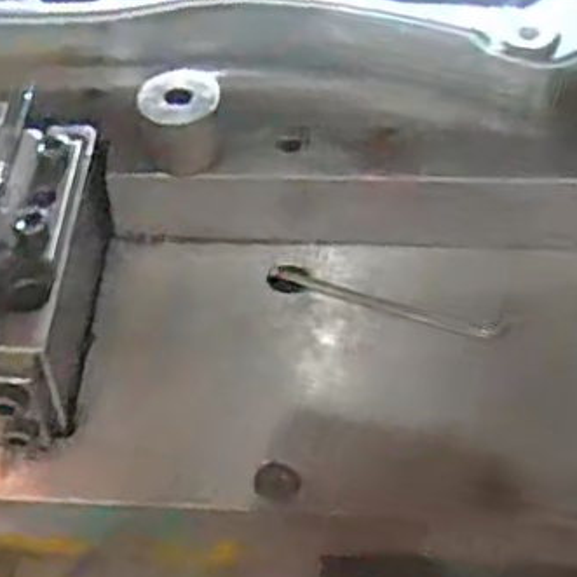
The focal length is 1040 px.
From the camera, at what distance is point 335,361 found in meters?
0.53

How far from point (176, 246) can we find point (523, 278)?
17.5 centimetres

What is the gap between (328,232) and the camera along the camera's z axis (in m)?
0.54

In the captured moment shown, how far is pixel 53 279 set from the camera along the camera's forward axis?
1.510ft

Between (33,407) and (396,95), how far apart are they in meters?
0.25

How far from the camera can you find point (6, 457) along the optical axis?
0.47 metres

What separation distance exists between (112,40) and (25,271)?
0.572ft

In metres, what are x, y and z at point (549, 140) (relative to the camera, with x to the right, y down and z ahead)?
(0.130, -0.074, 0.535)

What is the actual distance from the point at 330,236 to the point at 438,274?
58 mm

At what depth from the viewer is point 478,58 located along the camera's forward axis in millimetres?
551

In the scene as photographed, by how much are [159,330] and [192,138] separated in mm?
100

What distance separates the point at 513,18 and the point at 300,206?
0.15m

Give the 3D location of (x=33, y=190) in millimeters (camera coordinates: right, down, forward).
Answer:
(-116, -45, 471)

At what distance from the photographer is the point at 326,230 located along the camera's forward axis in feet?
1.78

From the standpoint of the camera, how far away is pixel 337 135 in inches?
21.82

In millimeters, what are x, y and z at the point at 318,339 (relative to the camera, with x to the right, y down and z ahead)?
(15, 26, 532)

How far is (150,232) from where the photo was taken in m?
0.54

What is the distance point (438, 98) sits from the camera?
1.810 ft
